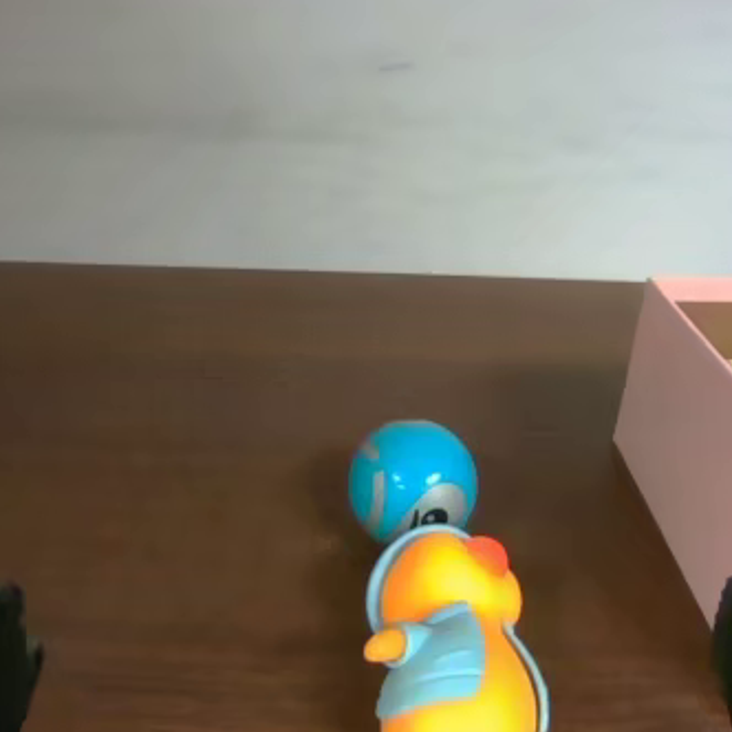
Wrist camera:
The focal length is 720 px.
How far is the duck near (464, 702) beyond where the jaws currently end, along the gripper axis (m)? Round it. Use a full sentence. In the gripper's forward direction, the gap from the tips to the duck near (464, 702) measures 0.08 meters.
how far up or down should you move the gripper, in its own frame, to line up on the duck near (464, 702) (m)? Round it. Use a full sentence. The up/down move of the end effector in its own frame that lines it up with the duck near (464, 702) is 0.12 meters down.
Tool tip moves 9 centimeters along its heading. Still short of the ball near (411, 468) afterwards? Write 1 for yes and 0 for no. 1
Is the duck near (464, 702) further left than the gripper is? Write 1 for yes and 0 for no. 0
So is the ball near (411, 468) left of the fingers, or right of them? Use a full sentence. To grasp the ball near (411, 468), the jaws have to slide right.
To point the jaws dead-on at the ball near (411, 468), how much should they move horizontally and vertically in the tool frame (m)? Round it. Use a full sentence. Aligning the claw with the ball near (411, 468) in the gripper frame takes 0.01 meters right and 0.11 meters down.
